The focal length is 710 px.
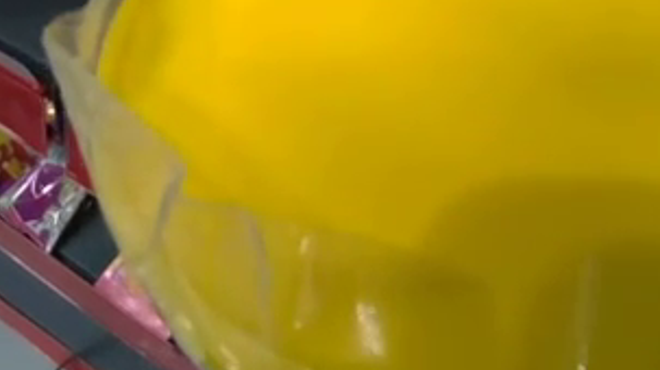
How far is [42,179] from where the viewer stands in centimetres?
85.8

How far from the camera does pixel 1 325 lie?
51.53 inches

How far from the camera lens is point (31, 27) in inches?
15.74

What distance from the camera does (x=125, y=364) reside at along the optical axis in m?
1.167

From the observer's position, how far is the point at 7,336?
1297mm

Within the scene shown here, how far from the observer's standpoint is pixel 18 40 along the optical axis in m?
0.395
